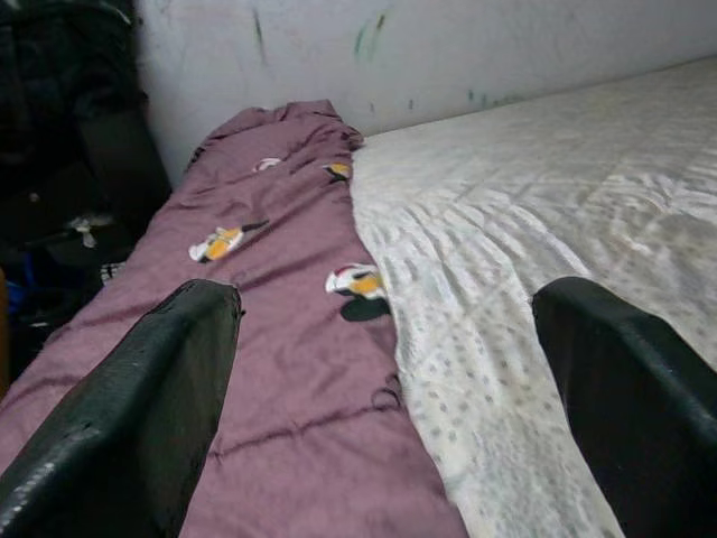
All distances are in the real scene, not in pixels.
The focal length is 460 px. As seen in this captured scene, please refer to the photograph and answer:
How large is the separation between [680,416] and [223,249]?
0.71 meters

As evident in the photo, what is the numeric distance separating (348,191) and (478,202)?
276mm

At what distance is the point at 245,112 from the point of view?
1.32 m

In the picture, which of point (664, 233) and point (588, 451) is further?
point (664, 233)

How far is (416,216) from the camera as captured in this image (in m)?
0.72

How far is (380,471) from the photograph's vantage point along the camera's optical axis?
0.927ft

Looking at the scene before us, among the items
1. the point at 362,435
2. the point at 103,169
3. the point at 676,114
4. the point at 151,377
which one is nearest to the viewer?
the point at 151,377

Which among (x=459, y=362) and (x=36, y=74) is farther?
(x=36, y=74)

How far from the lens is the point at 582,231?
56.1 cm

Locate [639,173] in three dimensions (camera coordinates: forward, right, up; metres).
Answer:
(0.684, 0.419, 0.137)

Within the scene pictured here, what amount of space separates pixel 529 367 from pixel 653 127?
0.74 meters

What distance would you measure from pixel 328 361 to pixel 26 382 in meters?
0.35

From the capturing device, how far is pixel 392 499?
260mm

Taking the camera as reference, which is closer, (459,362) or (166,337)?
(166,337)

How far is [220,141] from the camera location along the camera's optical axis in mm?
1260

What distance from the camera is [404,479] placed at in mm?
275

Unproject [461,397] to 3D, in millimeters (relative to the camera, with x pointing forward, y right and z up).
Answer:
(361, 80, -105)

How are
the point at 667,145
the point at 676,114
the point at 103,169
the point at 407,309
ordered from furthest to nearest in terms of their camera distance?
1. the point at 103,169
2. the point at 676,114
3. the point at 667,145
4. the point at 407,309

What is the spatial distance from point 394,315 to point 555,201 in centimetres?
33.5

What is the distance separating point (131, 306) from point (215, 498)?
372 mm

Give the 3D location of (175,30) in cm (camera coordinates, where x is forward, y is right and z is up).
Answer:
(126.0, -50.8, 64.6)

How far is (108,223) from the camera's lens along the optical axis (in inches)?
43.79

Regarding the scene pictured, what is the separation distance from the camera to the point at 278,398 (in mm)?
361
